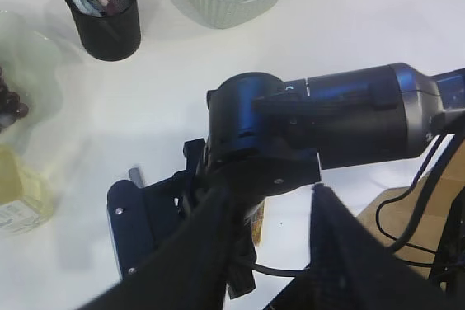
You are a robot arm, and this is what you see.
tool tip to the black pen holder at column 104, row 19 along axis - 38.3 cm
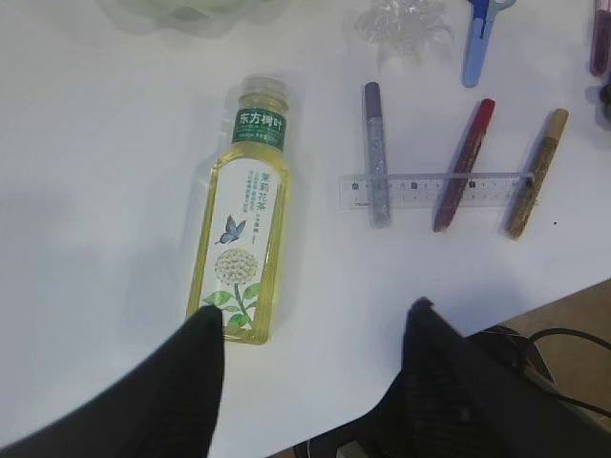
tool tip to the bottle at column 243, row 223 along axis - 19.9 cm
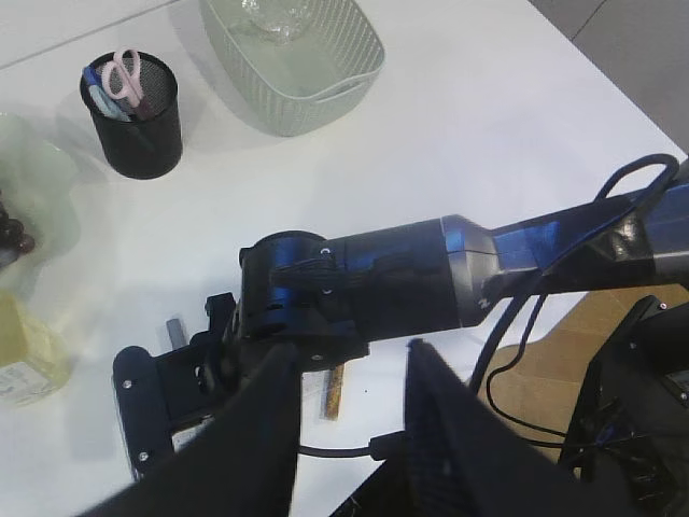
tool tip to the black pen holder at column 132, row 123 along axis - 38.1 cm
